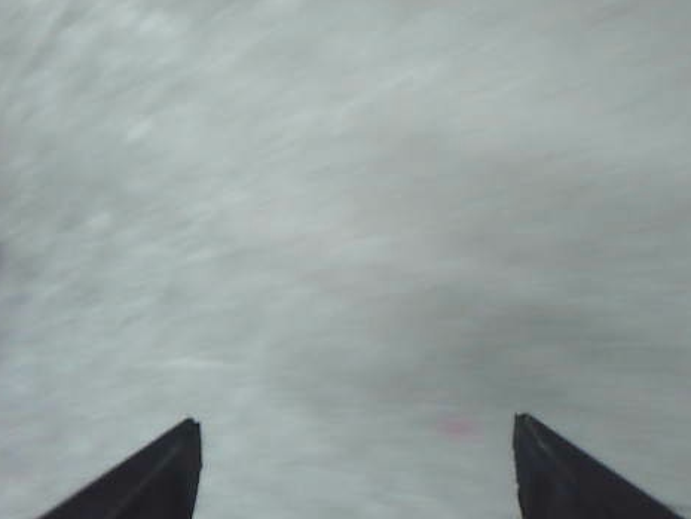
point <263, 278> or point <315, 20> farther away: point <315, 20>
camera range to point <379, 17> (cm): 36.1
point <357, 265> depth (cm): 31.4
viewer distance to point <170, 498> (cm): 10.5
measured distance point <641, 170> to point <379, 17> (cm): 15.5
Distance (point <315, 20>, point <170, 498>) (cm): 31.0
